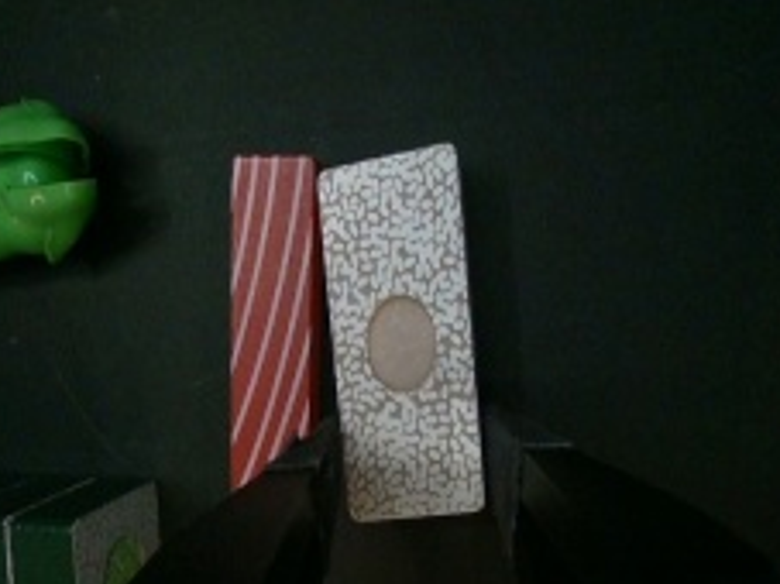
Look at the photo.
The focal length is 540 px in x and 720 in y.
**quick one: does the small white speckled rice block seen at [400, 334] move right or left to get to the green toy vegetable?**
left

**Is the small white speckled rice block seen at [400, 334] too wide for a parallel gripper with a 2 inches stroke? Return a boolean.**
false

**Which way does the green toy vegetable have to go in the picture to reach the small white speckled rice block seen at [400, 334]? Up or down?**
down

